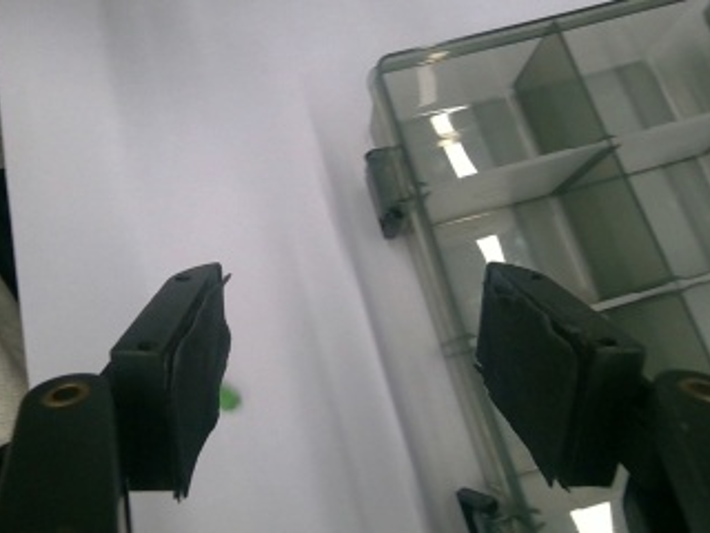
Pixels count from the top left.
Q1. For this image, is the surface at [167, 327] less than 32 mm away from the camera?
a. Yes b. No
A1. b. No

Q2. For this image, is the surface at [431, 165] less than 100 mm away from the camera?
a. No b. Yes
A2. a. No

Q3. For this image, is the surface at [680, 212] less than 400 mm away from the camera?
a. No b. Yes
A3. b. Yes

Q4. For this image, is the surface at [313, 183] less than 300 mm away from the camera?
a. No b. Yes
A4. b. Yes

